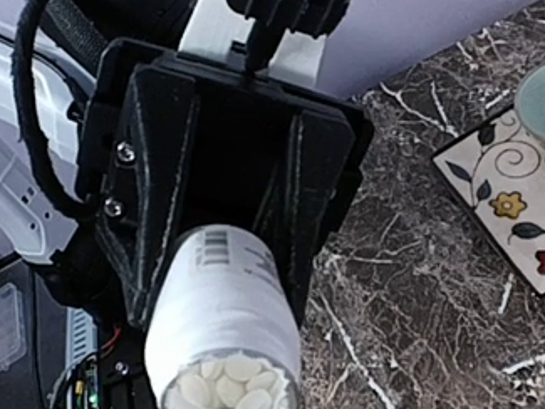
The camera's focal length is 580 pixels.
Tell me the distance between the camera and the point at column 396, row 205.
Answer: 58.9 centimetres
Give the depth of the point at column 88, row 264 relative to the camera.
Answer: 54.8 centimetres
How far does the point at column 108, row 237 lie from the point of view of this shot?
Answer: 18.4 centimetres
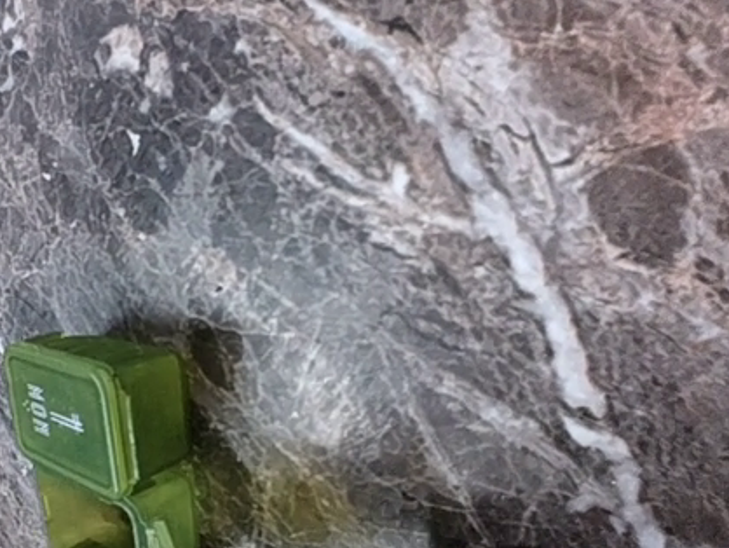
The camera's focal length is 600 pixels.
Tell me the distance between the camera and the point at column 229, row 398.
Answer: 11.9 centimetres
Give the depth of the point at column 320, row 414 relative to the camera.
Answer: 11.0 centimetres
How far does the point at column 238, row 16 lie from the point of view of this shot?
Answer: 10.7 centimetres
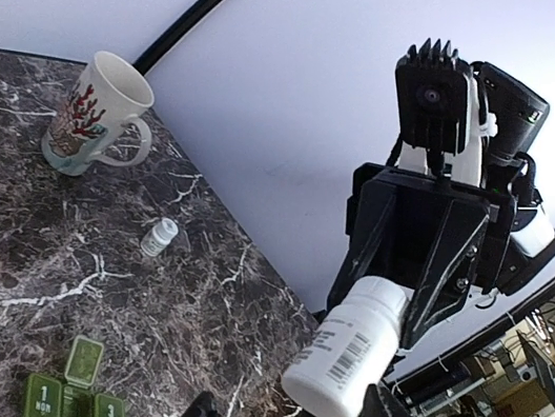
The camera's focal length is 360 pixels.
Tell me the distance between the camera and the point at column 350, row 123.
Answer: 73.1 centimetres
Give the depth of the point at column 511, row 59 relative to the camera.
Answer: 61.9 centimetres
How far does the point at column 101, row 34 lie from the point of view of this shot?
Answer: 59.1 centimetres
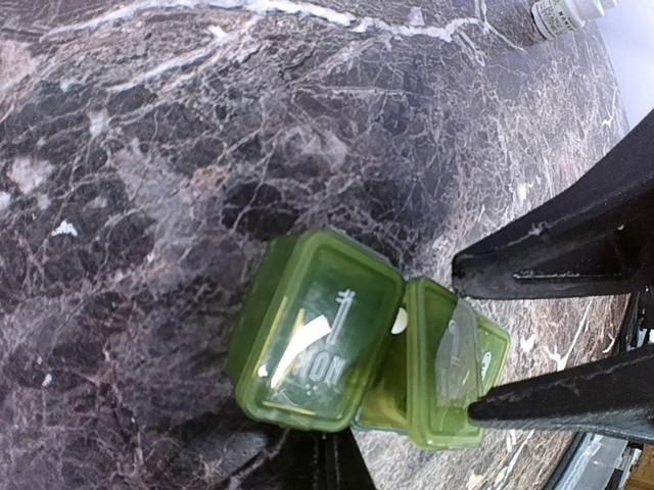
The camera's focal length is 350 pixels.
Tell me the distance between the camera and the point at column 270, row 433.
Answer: 8.8 centimetres
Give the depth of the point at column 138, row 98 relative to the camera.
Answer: 7.1 centimetres
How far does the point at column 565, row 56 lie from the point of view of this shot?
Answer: 20.8 centimetres
